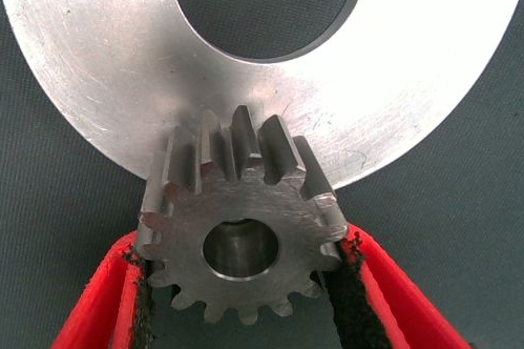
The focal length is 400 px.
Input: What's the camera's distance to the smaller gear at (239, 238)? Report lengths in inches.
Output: I'd estimate 3.4 inches.
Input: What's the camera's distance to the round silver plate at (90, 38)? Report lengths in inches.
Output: I'd estimate 4.1 inches.
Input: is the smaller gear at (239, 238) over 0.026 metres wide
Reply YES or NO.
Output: YES.
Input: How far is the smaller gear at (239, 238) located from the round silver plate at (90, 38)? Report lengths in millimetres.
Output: Straight line: 62 millimetres.
